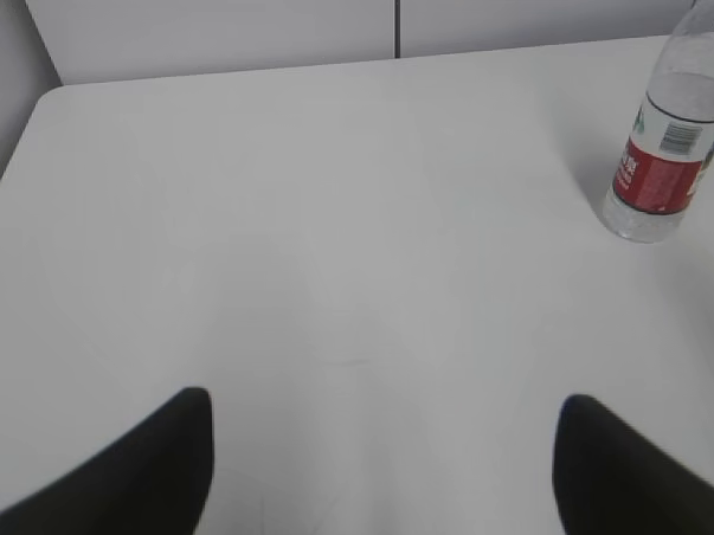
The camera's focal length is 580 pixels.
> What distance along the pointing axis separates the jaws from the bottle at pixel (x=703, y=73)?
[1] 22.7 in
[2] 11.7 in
2
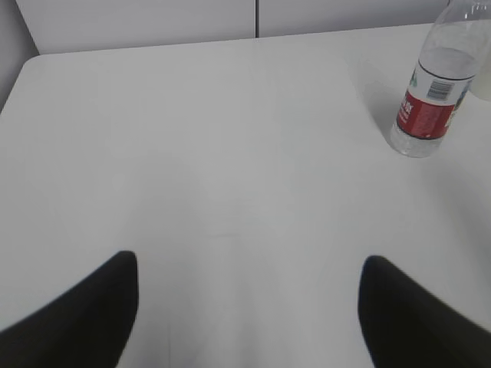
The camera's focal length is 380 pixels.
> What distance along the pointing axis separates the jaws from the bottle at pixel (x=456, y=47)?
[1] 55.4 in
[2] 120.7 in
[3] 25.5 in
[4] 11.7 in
4
